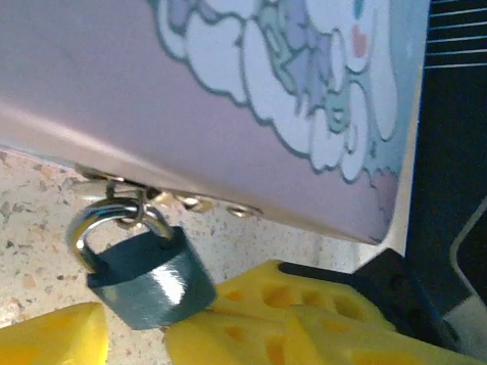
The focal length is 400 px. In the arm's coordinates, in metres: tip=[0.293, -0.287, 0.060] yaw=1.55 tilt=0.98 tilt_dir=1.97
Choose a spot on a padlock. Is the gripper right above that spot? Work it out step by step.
Padlock: at (151, 276)
Spot straight below the gripper: (69, 277)
Offset right in the image ≈ -0.010 m, ignoring height (the point only appears right of the landing spot because of the viewpoint)
Offset up in the image ≈ 0.014 m
Image right, in the arm's axes = (cos(yaw), sin(yaw)) = (cos(1.55), sin(1.55)) = (0.021, 1.000)
Image up, in the arm's axes = (-sin(yaw), cos(yaw)) = (-1.000, 0.021)
Move = offset right × image right + offset up × image up = -0.010 × (0.021, 1.000) + 0.014 × (-1.000, 0.021) = (-0.014, -0.010) m
New position = tip + move = (0.293, -0.287) + (-0.014, -0.010) = (0.279, -0.297) m
Distance to move = √((-0.014)² + (-0.010)²) = 0.017 m
Lined up (within 0.02 m)? 0.017 < 0.02, so yes
